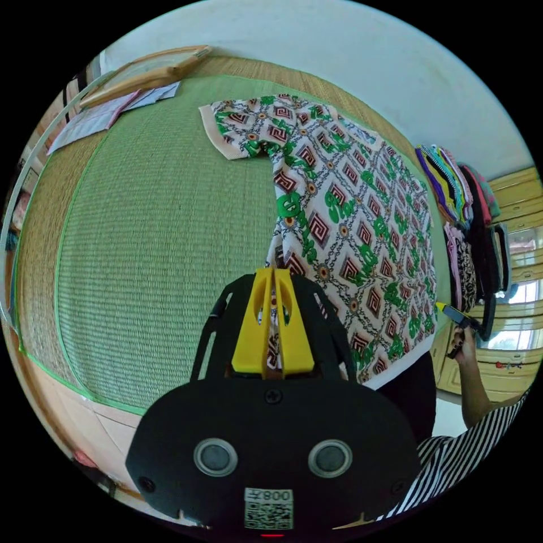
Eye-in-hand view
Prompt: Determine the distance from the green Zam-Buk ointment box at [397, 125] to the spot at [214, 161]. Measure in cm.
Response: not in the image

Prompt: Quick one: the spot at [408, 270] nearer the lens than the spot at [356, 323]?
Response: no

Prompt: Give the pixel coordinates of a woven green mat.
Response: [158, 238]

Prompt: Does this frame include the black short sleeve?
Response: no

